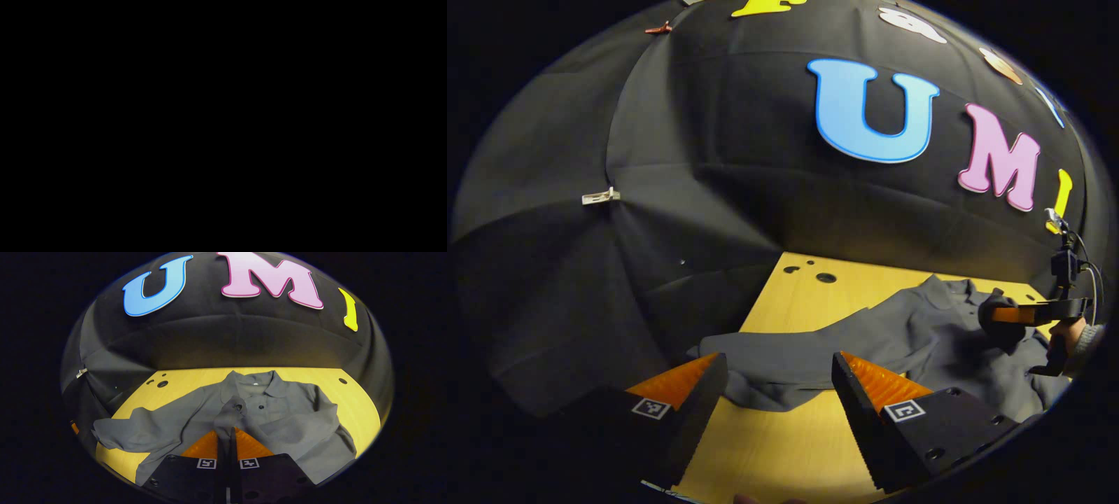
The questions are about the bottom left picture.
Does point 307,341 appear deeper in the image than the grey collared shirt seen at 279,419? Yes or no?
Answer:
Yes
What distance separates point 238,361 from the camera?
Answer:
Approx. 45 cm
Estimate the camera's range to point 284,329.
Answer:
Approx. 31 cm
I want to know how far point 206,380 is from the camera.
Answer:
Approx. 43 cm
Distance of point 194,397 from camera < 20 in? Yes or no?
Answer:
Yes
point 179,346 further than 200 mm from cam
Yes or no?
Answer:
Yes
